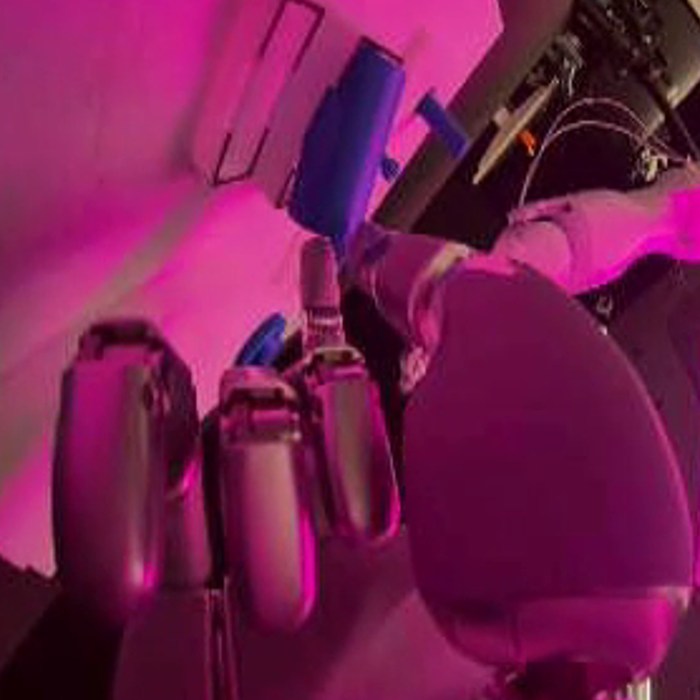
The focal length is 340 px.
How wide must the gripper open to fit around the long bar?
0.031 m
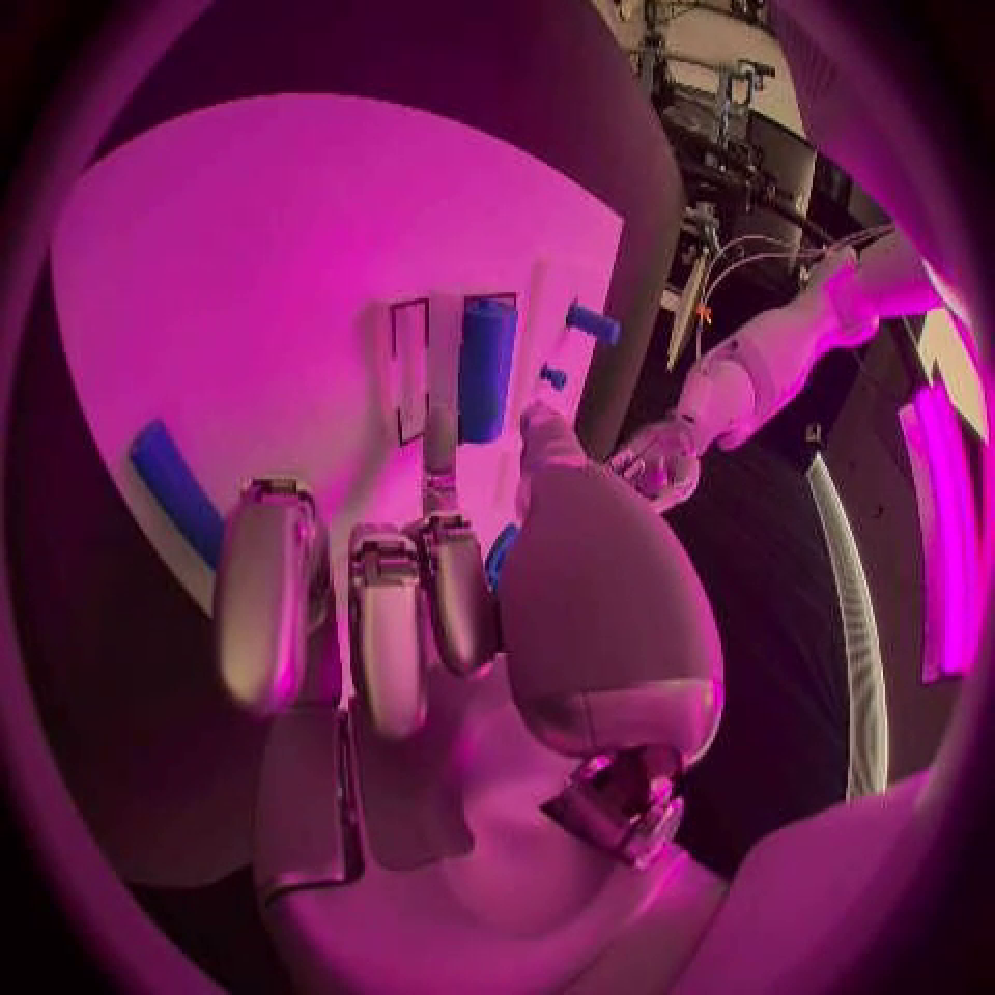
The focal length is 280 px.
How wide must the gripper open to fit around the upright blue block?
0.025 m
